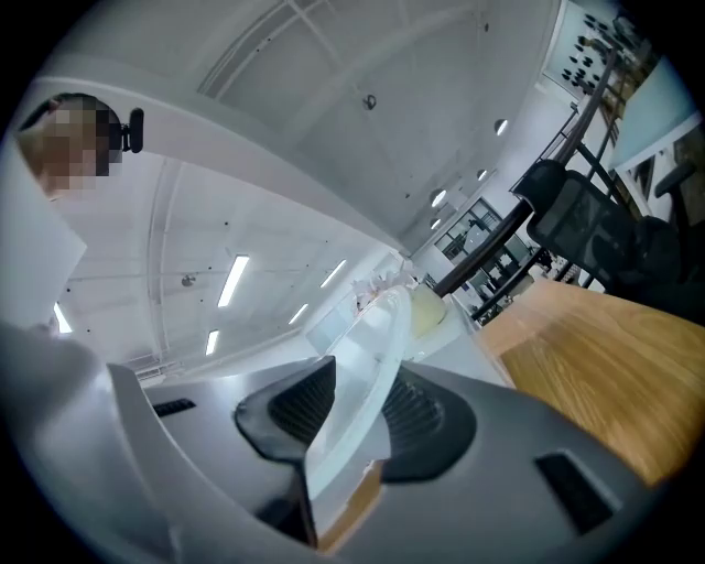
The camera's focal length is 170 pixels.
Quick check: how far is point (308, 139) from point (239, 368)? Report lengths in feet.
roughly 18.0 ft

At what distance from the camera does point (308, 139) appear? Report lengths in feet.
It's roughly 5.4 ft from the lens.

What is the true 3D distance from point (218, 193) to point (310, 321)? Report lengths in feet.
Around 17.4 ft, point to point.

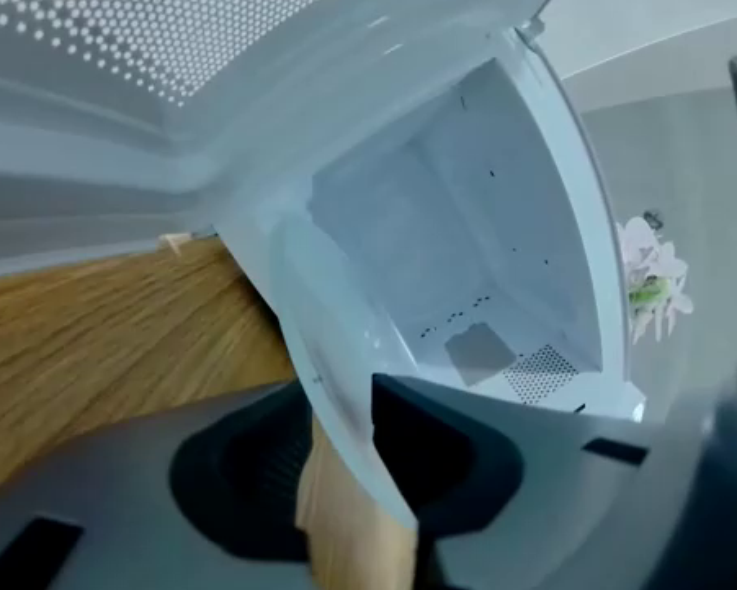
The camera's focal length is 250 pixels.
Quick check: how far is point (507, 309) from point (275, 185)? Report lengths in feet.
roughly 1.1 ft

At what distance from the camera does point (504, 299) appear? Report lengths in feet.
It's roughly 1.2 ft from the lens.

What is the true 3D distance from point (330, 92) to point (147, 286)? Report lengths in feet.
Around 0.4 ft, point to point.

